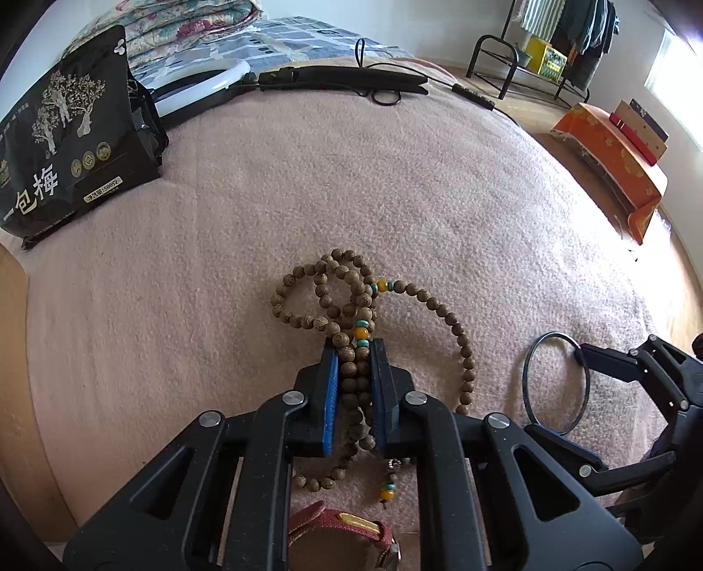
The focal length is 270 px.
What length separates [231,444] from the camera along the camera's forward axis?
61 mm

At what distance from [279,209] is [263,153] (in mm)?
70

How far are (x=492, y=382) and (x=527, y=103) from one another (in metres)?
2.059

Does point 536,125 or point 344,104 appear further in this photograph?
point 536,125

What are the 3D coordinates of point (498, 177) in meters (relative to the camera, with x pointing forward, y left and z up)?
(0.214, -0.136, 0.093)

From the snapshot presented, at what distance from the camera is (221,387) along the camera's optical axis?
0.114m

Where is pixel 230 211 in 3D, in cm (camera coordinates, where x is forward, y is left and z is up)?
(16.6, 8.2, 4.4)

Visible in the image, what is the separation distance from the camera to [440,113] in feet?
0.881

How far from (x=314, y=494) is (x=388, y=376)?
0.071 metres

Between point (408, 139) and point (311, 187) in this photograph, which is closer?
point (311, 187)

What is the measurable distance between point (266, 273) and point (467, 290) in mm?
116

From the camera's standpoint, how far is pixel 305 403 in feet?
0.246

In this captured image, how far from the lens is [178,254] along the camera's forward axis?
147mm

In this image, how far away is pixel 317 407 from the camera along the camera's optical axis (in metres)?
0.075

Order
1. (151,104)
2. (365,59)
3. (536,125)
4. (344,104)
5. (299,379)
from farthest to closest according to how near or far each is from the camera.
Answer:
(536,125) → (365,59) → (344,104) → (151,104) → (299,379)

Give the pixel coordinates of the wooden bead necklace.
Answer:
[352, 303]

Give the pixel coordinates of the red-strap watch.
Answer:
[347, 527]

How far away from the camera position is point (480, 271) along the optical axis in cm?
15.9

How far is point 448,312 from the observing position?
13.5 centimetres
